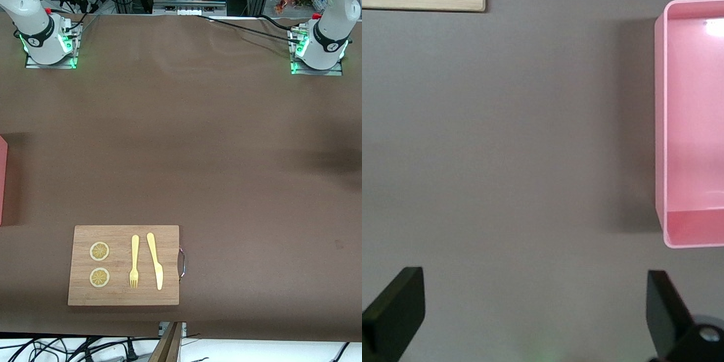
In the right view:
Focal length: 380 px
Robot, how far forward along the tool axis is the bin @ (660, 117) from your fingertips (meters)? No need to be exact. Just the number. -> 0.36
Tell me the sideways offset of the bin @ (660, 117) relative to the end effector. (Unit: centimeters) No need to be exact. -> right: 14
